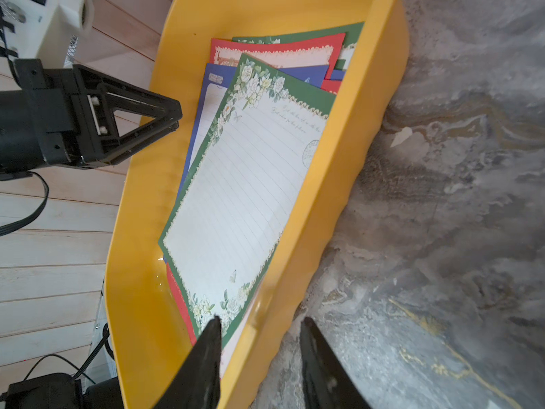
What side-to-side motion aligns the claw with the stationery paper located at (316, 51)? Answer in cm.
3.9 right

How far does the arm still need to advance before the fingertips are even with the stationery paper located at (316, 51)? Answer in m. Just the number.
0.137

